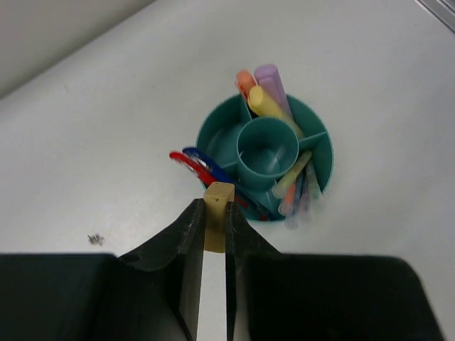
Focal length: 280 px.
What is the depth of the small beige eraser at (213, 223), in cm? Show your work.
Physical size ≈ 3.6 cm
Opposite edges: (209, 251), (221, 183)
Size in the image = sqrt((221 - 209)^2 + (251 - 183)^2) = 69 px
Distance = focal length * physical size / size in the image = 280 * 3.6 / 69 = 14.6 cm
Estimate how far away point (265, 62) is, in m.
0.420
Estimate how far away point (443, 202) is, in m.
0.378
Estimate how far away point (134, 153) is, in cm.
39.0
